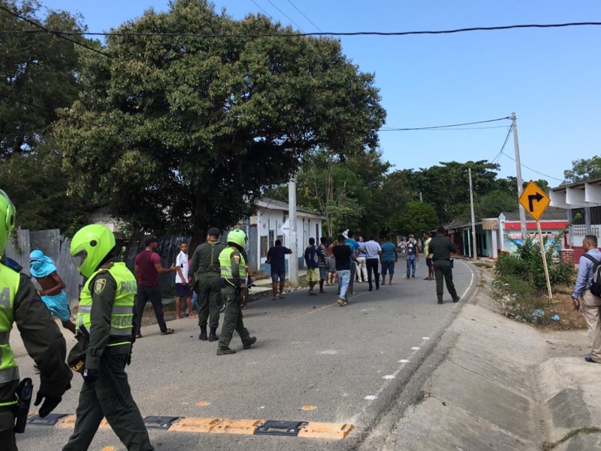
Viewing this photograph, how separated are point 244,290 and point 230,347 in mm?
937

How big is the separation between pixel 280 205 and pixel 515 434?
25.8 meters

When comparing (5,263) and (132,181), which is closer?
(5,263)

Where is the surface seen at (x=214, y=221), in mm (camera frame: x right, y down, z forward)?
(-2399, -107, 15624)

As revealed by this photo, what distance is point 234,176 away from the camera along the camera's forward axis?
1506 cm

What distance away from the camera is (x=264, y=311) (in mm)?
13341

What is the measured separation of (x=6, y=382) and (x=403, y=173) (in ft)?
190

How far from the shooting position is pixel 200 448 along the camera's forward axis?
451 centimetres

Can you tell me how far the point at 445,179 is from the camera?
7287 cm

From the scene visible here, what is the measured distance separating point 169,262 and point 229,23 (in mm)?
8834

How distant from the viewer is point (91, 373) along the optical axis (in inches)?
154

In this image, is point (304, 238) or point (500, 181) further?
point (500, 181)

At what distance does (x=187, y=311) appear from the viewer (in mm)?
14054

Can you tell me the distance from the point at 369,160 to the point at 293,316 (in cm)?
4332

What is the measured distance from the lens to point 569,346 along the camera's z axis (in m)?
9.70

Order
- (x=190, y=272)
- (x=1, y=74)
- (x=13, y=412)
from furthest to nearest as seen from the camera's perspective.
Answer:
(x=1, y=74), (x=190, y=272), (x=13, y=412)

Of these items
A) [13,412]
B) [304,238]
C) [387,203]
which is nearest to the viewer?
[13,412]

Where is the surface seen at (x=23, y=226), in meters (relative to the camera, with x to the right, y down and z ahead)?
(-9.62, 0.04, 19.56)

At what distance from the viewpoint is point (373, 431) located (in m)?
4.75

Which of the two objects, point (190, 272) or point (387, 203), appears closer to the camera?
point (190, 272)

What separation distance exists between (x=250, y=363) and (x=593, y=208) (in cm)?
2172

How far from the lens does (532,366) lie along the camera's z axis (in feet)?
27.7

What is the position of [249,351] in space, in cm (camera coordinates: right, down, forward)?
(-77, 188, 835)
